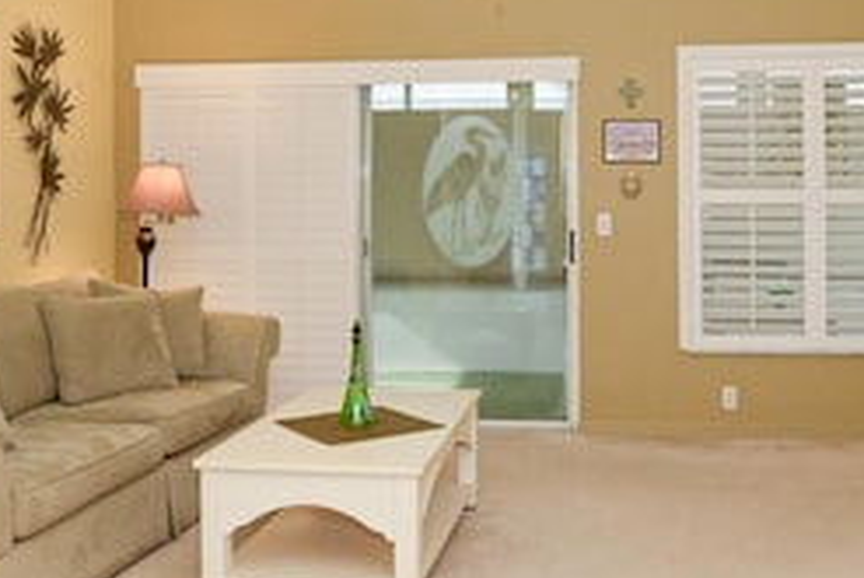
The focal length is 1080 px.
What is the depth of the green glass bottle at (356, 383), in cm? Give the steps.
Edge pixels: (362, 324), (346, 430)
Physical span ≈ 36.2 cm
Apparent span = √((362 − 346)² + (430 − 324)²) = 107 px
Distance = focal length × physical span ÷ apparent span = 1080 × 36.2 ÷ 107 = 365.4 cm
